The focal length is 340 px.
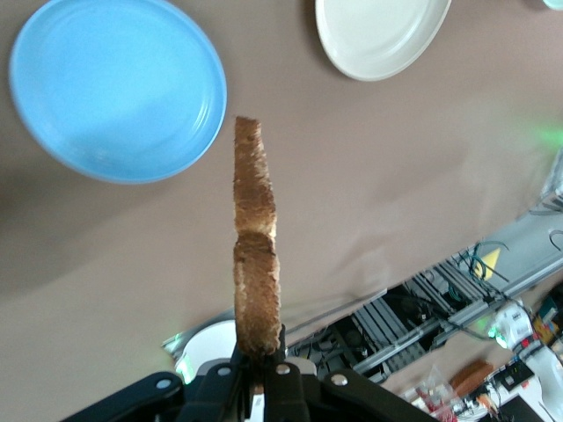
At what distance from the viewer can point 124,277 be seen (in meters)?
0.513

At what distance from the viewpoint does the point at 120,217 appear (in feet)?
1.486

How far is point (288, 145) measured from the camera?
0.498 meters

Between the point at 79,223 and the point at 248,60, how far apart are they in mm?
295

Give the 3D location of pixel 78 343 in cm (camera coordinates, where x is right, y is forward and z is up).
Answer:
(-33.6, 55.1, -21.0)

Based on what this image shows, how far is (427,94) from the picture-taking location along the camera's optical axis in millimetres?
548

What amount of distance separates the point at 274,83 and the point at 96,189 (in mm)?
257

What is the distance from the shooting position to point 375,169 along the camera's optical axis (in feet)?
1.972

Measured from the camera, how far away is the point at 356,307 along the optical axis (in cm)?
86.9

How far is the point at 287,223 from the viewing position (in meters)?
0.590

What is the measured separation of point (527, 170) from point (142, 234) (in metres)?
0.880

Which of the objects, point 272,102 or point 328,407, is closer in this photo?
point 328,407

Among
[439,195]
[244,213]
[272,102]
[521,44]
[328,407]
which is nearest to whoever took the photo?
[328,407]

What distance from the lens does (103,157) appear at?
0.387 metres

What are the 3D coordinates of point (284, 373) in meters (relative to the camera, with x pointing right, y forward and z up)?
(0.000, 0.115, -0.053)

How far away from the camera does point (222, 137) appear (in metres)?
0.446

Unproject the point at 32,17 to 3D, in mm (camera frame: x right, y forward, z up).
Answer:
(-213, 287, 167)

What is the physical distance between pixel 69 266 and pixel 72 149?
185 millimetres

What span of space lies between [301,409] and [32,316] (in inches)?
21.55

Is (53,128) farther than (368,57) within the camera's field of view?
No

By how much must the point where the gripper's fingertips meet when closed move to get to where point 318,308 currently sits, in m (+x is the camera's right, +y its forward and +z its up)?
(0.089, 0.639, -0.158)

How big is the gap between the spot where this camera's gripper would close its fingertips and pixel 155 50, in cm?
32.0

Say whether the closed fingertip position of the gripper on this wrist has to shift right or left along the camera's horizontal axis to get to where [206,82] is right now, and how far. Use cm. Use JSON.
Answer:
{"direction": "left", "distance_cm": 7.8}

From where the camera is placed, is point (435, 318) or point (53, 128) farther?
point (435, 318)

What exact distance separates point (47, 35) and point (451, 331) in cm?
154.9

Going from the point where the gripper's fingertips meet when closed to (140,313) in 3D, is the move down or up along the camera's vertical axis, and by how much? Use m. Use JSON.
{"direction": "down", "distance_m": 0.104}

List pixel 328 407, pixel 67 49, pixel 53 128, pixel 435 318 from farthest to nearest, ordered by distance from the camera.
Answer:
pixel 435 318 → pixel 53 128 → pixel 67 49 → pixel 328 407
